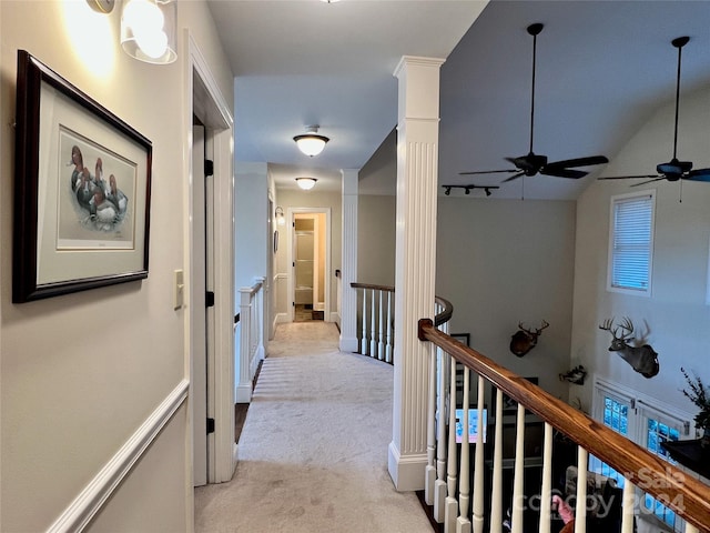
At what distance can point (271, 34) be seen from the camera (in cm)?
180

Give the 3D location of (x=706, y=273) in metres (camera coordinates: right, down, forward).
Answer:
(3.95, 0.08, 4.26)

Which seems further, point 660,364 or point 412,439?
point 660,364

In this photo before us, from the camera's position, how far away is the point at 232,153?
2.16m

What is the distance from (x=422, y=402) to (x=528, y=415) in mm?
5035

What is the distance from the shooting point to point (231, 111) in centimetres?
214

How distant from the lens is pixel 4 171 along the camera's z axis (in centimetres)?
55

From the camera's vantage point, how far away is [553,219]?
6.38m

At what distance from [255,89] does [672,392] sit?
5.61 metres

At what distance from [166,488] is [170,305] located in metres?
0.59

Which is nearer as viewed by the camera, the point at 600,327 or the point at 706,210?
the point at 706,210

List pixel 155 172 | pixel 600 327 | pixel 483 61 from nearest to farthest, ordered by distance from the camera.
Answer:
pixel 155 172
pixel 483 61
pixel 600 327

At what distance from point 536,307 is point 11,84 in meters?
6.92

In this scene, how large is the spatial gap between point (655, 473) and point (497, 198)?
6.02 meters

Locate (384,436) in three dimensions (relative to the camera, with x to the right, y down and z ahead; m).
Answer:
(0.20, 1.17, 2.61)

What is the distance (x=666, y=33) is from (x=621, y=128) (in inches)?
88.2

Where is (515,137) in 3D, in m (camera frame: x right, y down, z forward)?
(2.09, -1.68, 4.93)

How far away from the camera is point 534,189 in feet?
20.1

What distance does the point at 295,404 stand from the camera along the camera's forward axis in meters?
3.14

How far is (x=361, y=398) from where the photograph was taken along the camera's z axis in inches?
130

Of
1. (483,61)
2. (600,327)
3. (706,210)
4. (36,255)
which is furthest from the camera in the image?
(600,327)

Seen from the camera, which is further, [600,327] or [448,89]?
[600,327]

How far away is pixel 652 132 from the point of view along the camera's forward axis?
4.90 meters
